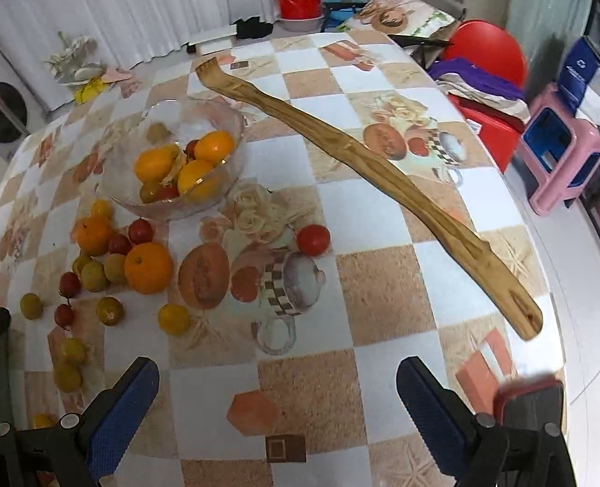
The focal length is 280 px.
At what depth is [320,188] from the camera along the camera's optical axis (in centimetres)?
22.9

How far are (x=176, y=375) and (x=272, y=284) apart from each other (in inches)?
3.69

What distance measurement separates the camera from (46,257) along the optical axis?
218 millimetres

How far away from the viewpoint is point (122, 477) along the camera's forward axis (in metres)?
0.125

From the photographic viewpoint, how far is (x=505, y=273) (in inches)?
7.00

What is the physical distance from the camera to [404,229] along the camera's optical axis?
0.209m

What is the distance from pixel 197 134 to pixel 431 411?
0.974 feet

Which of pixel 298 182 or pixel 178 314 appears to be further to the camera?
pixel 298 182

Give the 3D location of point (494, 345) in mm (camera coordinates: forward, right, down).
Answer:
(164, 146, 69)

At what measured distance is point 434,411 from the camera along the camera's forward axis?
0.071 m

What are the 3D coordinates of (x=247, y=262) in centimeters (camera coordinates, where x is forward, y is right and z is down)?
(20.2, -3.8, 1.4)

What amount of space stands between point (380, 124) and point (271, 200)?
0.144 metres

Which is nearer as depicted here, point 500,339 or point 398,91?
point 500,339

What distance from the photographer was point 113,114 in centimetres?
32.4

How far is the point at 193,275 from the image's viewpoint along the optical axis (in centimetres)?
20.0

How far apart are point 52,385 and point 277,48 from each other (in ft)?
1.652

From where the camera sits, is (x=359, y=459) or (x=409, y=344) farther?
(x=409, y=344)

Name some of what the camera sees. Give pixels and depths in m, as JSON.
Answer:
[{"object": "desk", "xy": [376, 223], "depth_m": 0.212}, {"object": "lone red tomato", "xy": [314, 240], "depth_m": 0.191}, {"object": "long wooden stick", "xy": [376, 163], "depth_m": 0.228}]
